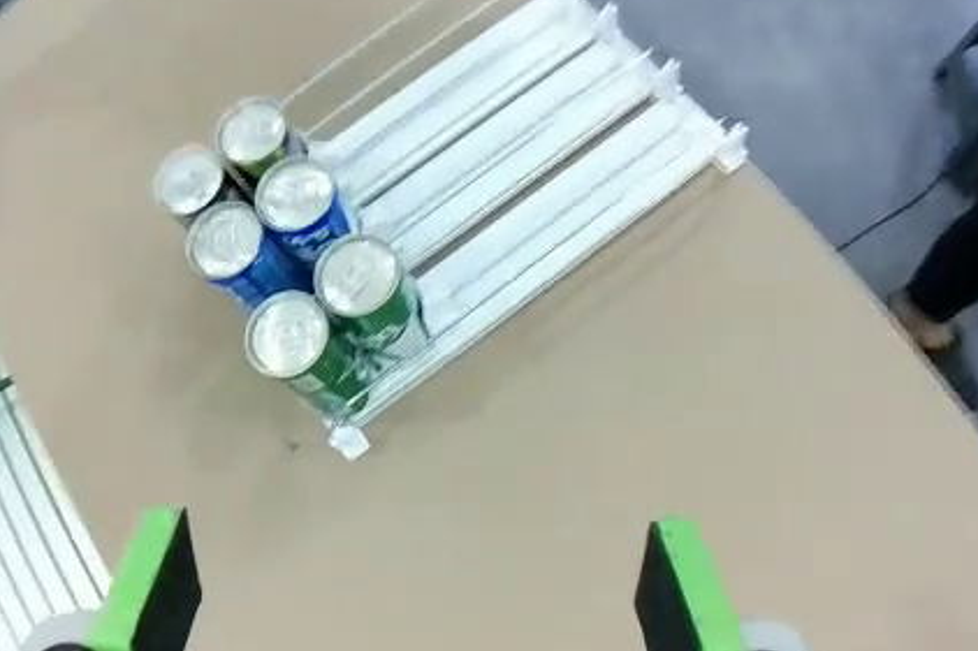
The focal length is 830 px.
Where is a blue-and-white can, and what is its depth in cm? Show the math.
Location: (300, 205)
Endpoints: (273, 232), (333, 180)
Span in pixels = √((333 − 273)² + (232 − 180)²) = 79 px
True span ≈ 4.9 cm
Distance = focal length × true span ÷ span in pixels = 830 × 4.9 ÷ 79 = 51.5 cm
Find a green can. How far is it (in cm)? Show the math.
Location: (295, 348)
Endpoints: (280, 381), (335, 335)
Span in pixels = √((335 − 280)² + (381 − 335)²) = 72 px
True span ≈ 4.2 cm
Distance = focal length × true span ÷ span in pixels = 830 × 4.2 ÷ 72 = 48.4 cm
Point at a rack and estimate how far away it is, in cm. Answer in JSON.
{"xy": [501, 165], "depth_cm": 64.7}
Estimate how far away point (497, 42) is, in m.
0.68
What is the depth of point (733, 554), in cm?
52.5
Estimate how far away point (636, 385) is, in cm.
57.6
